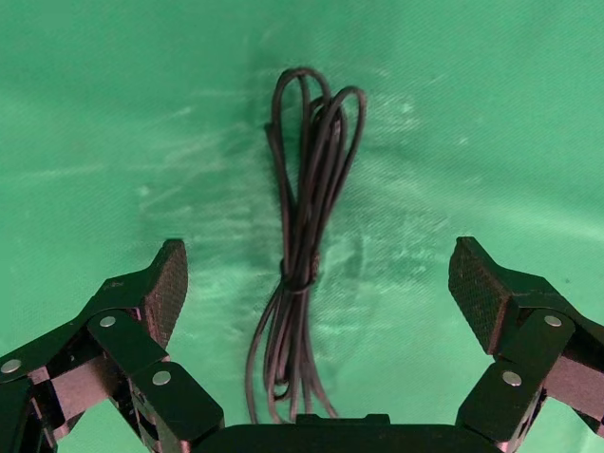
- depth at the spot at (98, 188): 16 centimeters
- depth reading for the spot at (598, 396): 10 centimeters
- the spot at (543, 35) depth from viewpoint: 18 centimeters
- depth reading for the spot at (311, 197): 17 centimeters
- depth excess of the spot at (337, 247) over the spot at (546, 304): 8 centimeters
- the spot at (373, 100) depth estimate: 17 centimeters
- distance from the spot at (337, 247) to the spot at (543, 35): 13 centimeters
